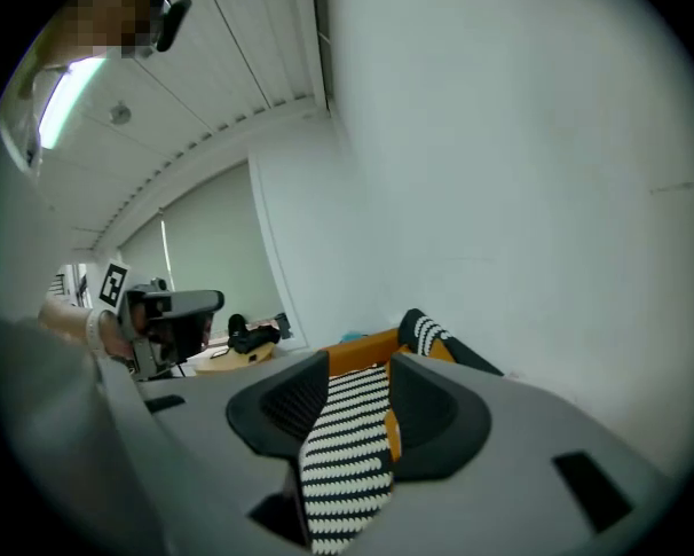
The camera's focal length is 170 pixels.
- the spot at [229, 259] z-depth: 182.8 centimetres
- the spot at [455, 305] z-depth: 52.1 centimetres
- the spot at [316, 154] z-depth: 150.2 centimetres
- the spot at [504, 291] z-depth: 28.7 centimetres
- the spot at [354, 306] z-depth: 167.7 centimetres
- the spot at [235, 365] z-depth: 128.9 centimetres
